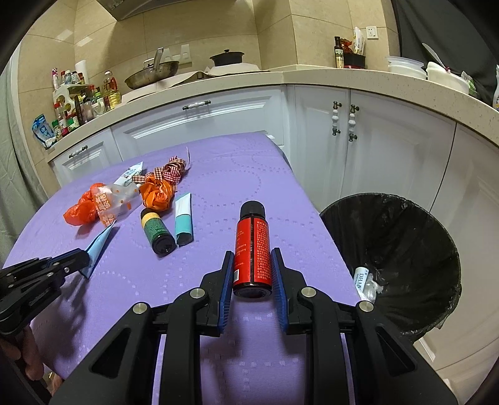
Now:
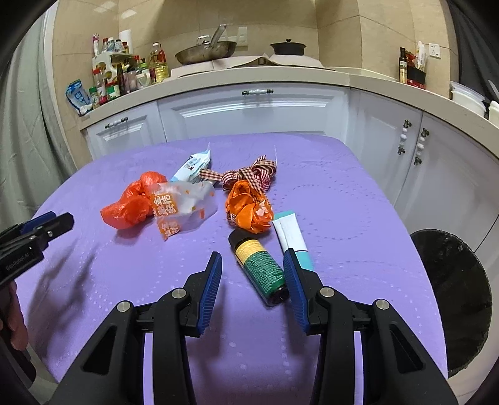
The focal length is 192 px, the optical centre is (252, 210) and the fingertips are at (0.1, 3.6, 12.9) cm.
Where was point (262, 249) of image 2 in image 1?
[155, 216]
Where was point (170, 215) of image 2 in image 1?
[107, 209]
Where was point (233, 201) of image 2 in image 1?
[142, 190]
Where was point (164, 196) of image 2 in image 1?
[102, 195]
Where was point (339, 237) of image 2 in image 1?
[223, 204]
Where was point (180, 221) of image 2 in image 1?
[114, 212]
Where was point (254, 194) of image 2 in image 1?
[158, 183]
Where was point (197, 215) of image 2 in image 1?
[125, 207]
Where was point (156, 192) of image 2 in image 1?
[97, 194]
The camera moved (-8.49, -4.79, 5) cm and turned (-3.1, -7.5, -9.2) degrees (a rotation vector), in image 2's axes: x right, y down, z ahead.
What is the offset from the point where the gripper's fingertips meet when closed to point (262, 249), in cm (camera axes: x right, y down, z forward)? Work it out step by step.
Same point in image 1: (155, 216)
Lens distortion: too large to triangulate
Depth ≈ 14.6 cm
Right of the camera = (x − centre x) × depth ÷ focal length = (262 − 252) × 14.6 ÷ 192 = 0.8 cm
Down from the camera = (y − centre y) × depth ÷ focal length = (249 − 210) × 14.6 ÷ 192 = 3.0 cm
Offset = (right, down, depth) − fingertips = (0.8, 3.0, 14.6) − (0.1, 3.6, 12.9) = (0.7, -0.6, 1.7) cm
Between the fingers? no
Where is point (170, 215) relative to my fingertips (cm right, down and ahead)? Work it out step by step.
Same point in image 1: (107, 209)
Lens distortion: too large to triangulate
Depth ≈ 18.2 cm
Right of the camera ≈ -8.3 cm
Down from the camera ≈ 0.5 cm
Offset = (right, down, depth) − fingertips = (-8.3, 0.5, 18.2) − (0.1, 3.6, 12.9) = (-8.4, -3.1, 5.3) cm
Between the fingers? no
